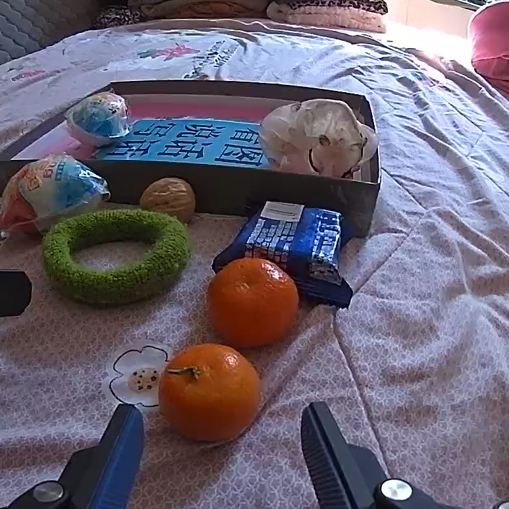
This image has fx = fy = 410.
estimated 3D distance, the orange @ (209, 388) to the box @ (227, 186) = 15 cm
farther one between the box and the orange @ (209, 388) = the box
width (the orange @ (209, 388)) = 4 cm
depth at the blue snack packet @ (300, 239) = 20 cm
